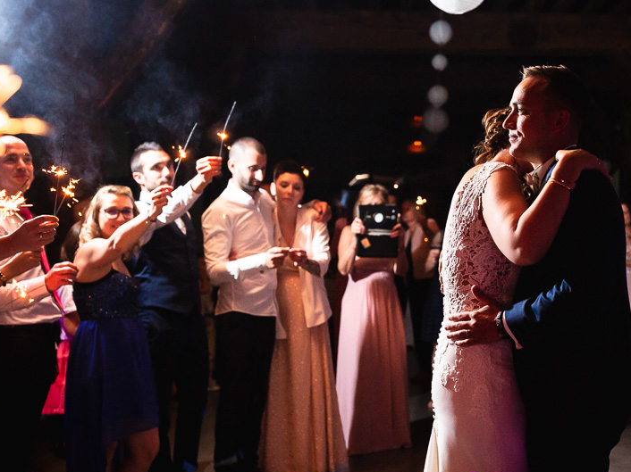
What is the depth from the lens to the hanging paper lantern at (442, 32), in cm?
709.4
